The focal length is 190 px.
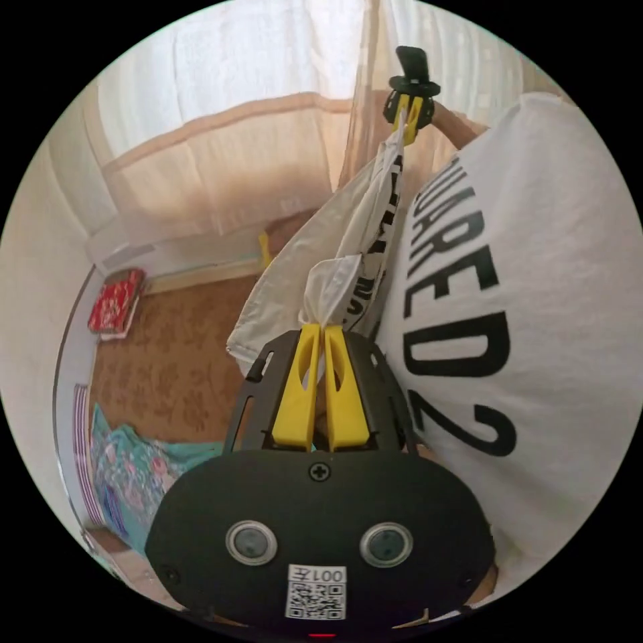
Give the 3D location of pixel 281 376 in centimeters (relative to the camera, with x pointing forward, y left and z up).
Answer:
(8.4, 2.0, -2.2)

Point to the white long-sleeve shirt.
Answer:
(348,248)

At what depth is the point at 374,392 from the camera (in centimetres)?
7.9

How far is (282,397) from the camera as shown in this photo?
0.076 metres

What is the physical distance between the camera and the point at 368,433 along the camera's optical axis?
0.064 m

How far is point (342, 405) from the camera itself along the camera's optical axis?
0.243 feet

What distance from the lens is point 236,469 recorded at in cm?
4.4

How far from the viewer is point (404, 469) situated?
46 mm

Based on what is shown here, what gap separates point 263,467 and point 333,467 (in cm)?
2.1

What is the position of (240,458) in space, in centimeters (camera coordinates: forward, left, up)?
(4.8, 2.7, -4.1)

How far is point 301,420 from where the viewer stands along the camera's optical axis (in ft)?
0.222

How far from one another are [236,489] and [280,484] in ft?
0.044

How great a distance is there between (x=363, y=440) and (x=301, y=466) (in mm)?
25

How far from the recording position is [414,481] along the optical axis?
42mm
